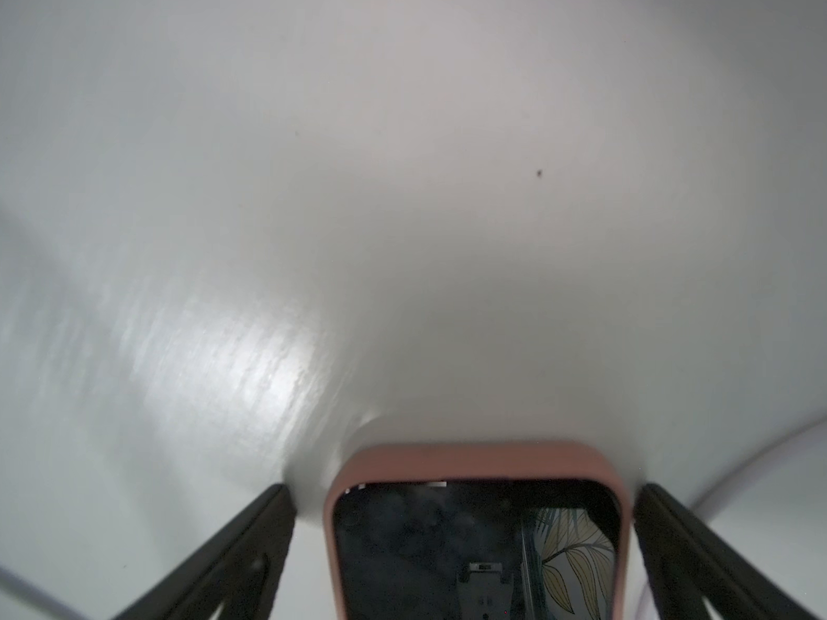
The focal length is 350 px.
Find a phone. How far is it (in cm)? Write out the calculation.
Position in the image: (466, 531)
Edge pixels: (325, 531), (628, 531)
Size in the image = 628 - 325 = 303 px
True size: about 7.4 cm
Depth = focal length * true size / size in the image = 350 * 7.4 / 303 = 8.5 cm
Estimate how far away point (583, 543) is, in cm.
8.7
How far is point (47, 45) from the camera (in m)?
0.069
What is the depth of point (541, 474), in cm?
8.2
